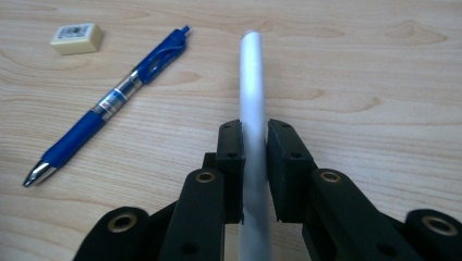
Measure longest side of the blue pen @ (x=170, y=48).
Maybe 6.0 in.
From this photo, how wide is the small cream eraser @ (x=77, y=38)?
That'd be about 0.9 in.
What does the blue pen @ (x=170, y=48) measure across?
Roughly 0.5 in.
